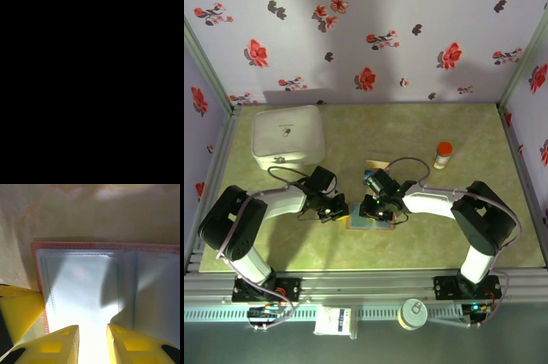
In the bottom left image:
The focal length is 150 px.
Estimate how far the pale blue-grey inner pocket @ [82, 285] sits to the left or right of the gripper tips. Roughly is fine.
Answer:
Left by 7 millimetres.
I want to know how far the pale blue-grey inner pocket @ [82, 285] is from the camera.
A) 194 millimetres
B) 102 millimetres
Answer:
B
